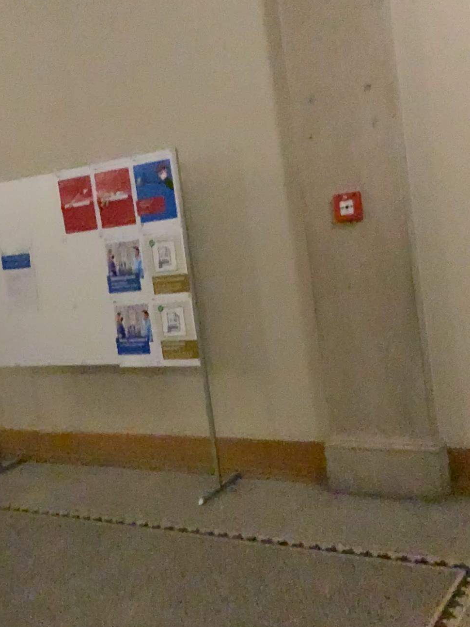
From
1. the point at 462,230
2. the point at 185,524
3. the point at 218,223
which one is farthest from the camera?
the point at 218,223

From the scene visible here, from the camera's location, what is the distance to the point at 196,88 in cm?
433

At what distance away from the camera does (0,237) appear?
193 inches

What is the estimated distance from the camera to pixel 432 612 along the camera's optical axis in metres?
2.83

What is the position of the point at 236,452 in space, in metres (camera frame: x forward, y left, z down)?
(4.59, -0.01, 0.82)

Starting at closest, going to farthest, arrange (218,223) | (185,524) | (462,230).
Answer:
(462,230) < (185,524) < (218,223)

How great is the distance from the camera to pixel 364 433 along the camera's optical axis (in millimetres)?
4012

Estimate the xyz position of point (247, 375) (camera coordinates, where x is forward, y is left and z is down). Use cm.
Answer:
(449, -7, 36)

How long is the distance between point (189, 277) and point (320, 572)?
1824 millimetres

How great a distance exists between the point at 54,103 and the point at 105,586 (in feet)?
9.72

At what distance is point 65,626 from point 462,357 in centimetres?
218

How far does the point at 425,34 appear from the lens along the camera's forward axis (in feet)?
11.9

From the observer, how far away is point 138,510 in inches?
166

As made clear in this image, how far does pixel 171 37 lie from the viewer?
4.37 m

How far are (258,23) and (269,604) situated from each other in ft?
9.40

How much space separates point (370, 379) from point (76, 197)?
79.8 inches

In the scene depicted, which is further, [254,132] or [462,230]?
[254,132]

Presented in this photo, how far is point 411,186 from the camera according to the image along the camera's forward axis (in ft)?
12.4

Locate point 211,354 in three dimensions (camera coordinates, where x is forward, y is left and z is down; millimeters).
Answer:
(4598, 142, 240)

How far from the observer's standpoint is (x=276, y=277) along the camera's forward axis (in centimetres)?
427

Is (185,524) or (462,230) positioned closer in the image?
(462,230)

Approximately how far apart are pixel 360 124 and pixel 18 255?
2.34 meters

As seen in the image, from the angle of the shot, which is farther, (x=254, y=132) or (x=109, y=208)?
(x=109, y=208)
